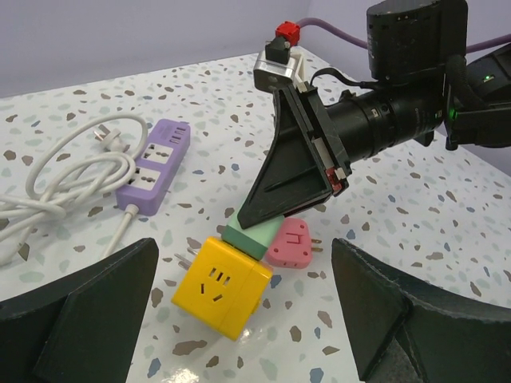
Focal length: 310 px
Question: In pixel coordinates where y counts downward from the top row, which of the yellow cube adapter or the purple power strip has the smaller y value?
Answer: the purple power strip

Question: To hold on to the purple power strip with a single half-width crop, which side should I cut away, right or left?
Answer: right

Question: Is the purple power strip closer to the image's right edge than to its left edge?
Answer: no

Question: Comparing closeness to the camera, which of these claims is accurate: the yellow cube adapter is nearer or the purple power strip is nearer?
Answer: the yellow cube adapter is nearer

